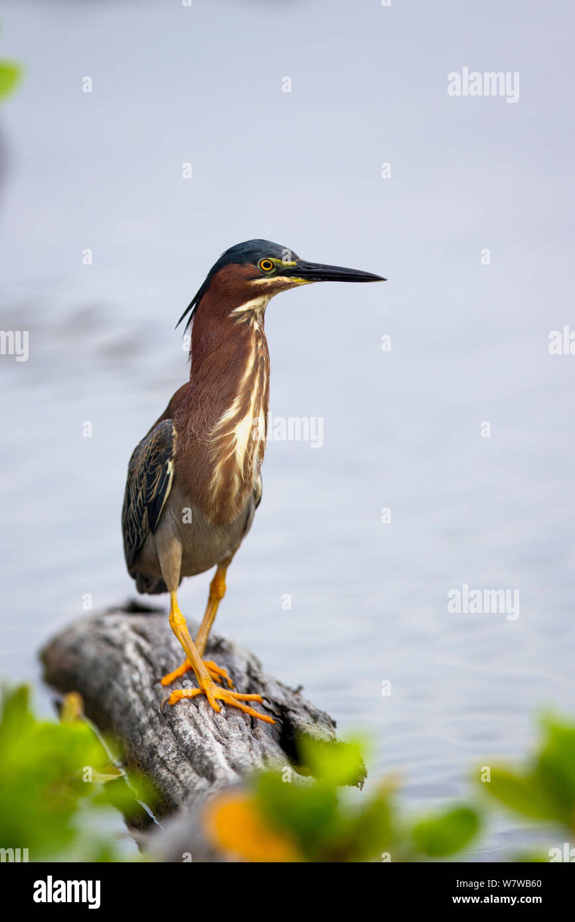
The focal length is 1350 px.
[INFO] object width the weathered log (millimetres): 130
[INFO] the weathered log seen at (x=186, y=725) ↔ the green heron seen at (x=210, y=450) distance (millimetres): 179
